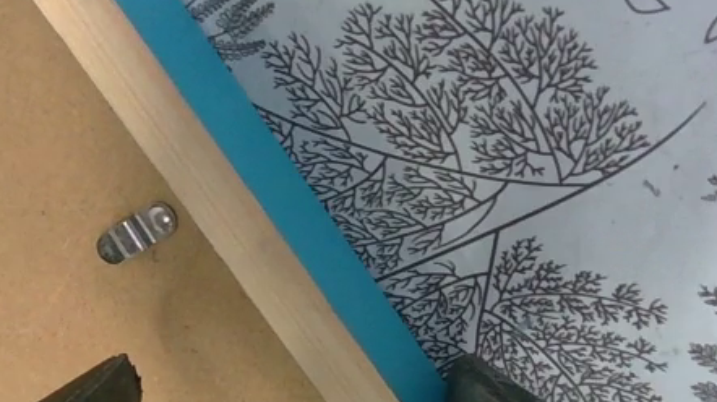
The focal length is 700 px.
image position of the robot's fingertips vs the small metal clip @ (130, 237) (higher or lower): lower
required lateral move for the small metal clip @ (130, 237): left
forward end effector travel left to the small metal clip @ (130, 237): 0.026 metres
